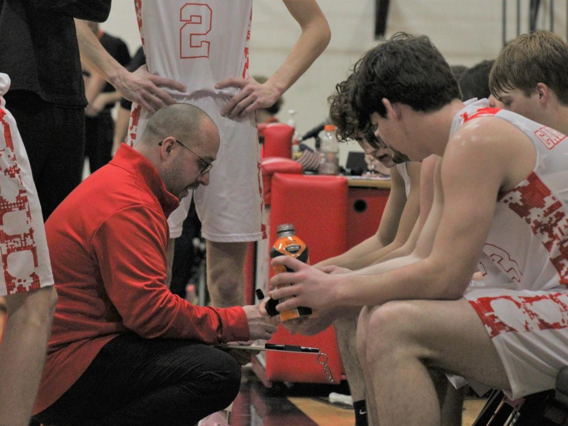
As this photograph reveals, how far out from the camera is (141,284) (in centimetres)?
402

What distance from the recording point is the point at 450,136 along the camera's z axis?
3647mm

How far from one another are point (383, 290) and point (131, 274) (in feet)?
2.33

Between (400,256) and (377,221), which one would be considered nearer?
(400,256)

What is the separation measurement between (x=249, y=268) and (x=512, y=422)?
4.37m

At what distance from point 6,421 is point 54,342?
474 millimetres

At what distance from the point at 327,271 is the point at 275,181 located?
2382mm

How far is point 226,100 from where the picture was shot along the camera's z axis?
533 cm

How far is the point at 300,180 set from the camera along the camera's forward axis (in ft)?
22.1

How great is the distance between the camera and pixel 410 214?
5.28 m

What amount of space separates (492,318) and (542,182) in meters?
0.31

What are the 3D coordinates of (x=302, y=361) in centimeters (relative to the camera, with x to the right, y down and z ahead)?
(7, 60, 677)

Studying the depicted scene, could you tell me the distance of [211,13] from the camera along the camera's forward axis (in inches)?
206

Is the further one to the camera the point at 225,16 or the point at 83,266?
the point at 225,16

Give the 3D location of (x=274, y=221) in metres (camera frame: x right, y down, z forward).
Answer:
(-0.04, 0.03, 6.83)

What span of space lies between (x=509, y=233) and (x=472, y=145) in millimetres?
356

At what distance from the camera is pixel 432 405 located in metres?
3.40

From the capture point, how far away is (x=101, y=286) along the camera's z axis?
4186 millimetres

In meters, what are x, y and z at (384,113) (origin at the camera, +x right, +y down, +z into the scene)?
(0.23, -0.23, 3.88)

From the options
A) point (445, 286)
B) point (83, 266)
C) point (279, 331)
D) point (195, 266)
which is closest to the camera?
point (445, 286)

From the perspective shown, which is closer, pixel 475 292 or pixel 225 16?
pixel 475 292

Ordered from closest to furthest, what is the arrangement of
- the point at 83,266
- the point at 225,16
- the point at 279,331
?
the point at 83,266 < the point at 225,16 < the point at 279,331

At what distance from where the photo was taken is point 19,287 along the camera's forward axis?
3.83 meters
